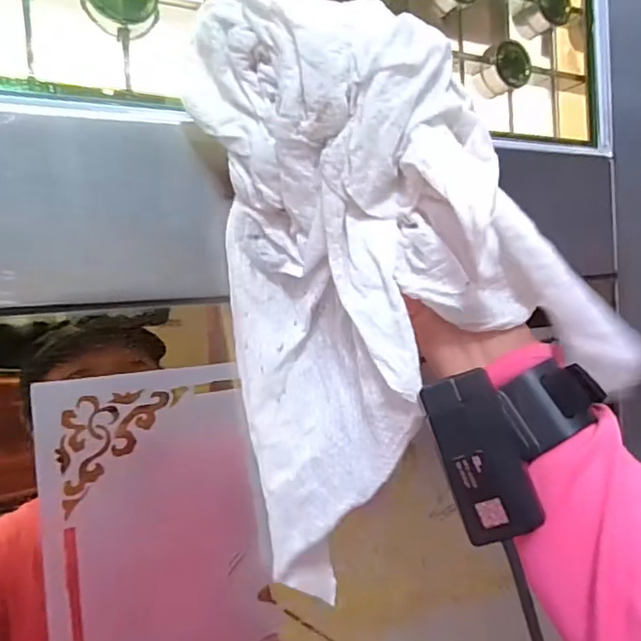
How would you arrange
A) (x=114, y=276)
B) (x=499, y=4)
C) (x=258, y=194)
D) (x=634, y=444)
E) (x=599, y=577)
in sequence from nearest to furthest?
(x=599, y=577), (x=258, y=194), (x=114, y=276), (x=499, y=4), (x=634, y=444)

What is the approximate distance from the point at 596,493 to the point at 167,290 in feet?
0.81

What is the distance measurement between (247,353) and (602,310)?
0.18 m

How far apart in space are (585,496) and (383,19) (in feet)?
0.75

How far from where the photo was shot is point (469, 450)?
0.22m

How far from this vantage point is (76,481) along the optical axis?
0.29 meters

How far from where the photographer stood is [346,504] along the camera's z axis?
0.962 feet

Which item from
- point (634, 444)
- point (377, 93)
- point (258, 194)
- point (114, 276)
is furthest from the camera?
point (634, 444)

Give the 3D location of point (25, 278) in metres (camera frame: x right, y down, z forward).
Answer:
(-0.145, -0.021, 0.286)

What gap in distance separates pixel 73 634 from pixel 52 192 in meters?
0.23

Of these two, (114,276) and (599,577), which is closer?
(599,577)

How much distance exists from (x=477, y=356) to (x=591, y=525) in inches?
3.47

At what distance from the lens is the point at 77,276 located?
0.983 ft

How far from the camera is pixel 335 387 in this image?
0.30 metres

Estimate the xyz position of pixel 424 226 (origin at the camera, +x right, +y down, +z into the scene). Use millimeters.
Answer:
(50, -44, 253)

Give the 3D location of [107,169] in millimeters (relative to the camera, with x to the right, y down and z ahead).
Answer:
(-111, -80, 297)

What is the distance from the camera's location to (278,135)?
0.26 metres

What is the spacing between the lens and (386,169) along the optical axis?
253 mm

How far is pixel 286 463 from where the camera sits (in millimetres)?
307

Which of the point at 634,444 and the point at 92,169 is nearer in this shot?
the point at 92,169

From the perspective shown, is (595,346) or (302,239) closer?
(595,346)

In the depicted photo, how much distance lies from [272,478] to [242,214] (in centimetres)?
14.5

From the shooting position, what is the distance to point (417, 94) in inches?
9.80
